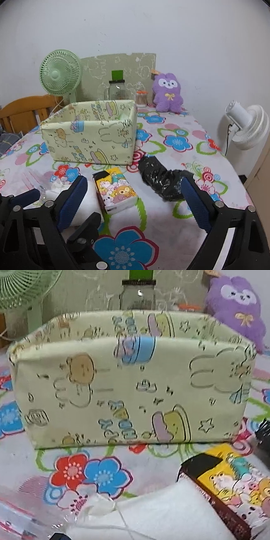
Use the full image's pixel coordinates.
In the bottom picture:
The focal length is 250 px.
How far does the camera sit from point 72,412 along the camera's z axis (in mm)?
200

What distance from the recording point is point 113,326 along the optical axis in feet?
1.016

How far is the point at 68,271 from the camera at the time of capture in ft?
1.929

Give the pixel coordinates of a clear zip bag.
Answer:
(6, 510)

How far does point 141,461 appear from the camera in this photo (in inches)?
8.17

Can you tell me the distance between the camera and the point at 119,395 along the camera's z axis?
195mm

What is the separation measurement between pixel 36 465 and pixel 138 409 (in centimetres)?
10.3

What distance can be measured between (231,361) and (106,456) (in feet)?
0.425

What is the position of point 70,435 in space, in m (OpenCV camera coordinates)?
(-0.056, 0.025, 0.213)

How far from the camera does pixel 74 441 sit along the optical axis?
0.716 ft

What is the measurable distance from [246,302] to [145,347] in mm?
468

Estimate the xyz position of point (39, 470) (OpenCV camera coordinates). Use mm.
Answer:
(-84, 52, 202)

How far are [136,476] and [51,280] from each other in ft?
1.383

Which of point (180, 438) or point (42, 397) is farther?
point (180, 438)

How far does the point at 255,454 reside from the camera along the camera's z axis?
8.35 inches

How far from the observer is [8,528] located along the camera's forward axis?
131 millimetres

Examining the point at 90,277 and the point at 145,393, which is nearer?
the point at 145,393

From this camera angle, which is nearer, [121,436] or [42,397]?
[42,397]
